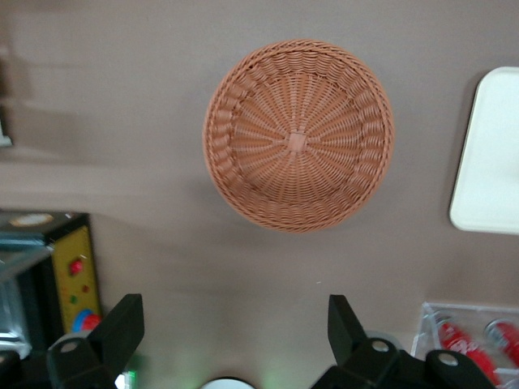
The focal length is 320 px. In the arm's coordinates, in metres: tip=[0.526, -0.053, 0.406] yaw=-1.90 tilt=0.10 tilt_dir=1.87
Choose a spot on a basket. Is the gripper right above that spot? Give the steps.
Basket: pixel (300, 133)
Where the gripper would land: (271, 178)
Gap right in the picture ≈ 0.048 m
Gap up in the picture ≈ 0.076 m
Picture right, in the arm's axes = (cos(yaw), sin(yaw)) = (cos(-1.90), sin(-1.90)) = (-0.323, -0.946)
Picture up, in the arm's axes = (-sin(yaw), cos(yaw)) = (0.946, -0.323)
Move = gap right × picture right + gap up × picture up = 0.048 × (-0.323, -0.946) + 0.076 × (0.946, -0.323) = (0.056, -0.070) m
Target = tip + move = (0.526, -0.053) + (0.056, -0.070) = (0.582, -0.123) m
Length of the move = √(0.056² + (-0.070)²) = 0.090 m
Lined up (within 0.02 m)? 0.090 ≥ 0.02, so no
